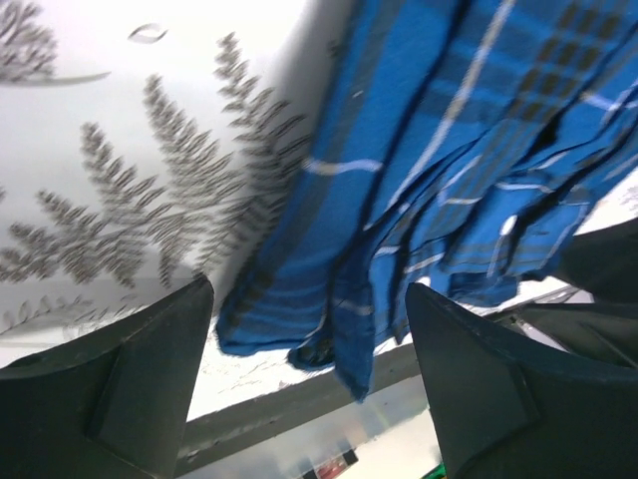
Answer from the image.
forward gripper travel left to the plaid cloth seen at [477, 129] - 3.0 cm.
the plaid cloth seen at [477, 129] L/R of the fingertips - Right.
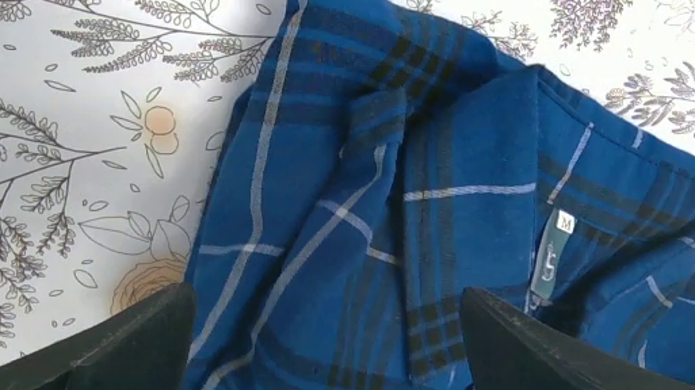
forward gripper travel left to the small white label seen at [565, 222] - 7.2 cm.
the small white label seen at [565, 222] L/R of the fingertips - Right.
